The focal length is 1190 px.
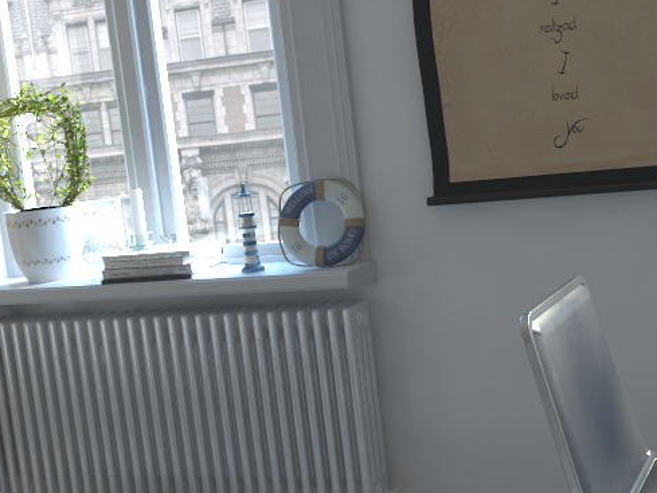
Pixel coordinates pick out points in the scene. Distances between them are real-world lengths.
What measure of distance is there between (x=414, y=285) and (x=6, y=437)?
132 centimetres

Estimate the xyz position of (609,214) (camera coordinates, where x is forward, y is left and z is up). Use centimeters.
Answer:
(284, -68, 8)

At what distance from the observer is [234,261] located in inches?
133

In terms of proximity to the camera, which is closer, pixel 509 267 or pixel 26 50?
pixel 509 267

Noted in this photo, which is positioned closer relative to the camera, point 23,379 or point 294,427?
point 294,427

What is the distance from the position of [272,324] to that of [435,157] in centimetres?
61

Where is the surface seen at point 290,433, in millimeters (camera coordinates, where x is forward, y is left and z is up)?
(3171, 98, -496)

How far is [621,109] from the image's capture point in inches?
109

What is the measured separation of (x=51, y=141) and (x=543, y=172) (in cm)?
156

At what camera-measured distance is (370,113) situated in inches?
121

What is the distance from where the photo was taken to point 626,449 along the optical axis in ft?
6.77

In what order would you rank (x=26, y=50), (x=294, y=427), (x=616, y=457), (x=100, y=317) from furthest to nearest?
(x=26, y=50) > (x=100, y=317) > (x=294, y=427) > (x=616, y=457)

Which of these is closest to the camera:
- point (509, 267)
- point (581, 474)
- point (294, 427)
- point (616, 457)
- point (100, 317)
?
point (581, 474)

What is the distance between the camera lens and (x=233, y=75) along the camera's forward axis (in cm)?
335

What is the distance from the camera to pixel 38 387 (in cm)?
346

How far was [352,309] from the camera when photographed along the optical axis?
9.93 feet

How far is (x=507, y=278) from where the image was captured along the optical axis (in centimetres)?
297

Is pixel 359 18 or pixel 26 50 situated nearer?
pixel 359 18

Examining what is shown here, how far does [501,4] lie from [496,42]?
9cm

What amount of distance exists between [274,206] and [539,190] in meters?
0.83

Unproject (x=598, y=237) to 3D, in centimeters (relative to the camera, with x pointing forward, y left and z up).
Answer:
(286, -66, 2)

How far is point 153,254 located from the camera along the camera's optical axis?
321 centimetres

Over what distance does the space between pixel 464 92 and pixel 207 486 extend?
50.2 inches
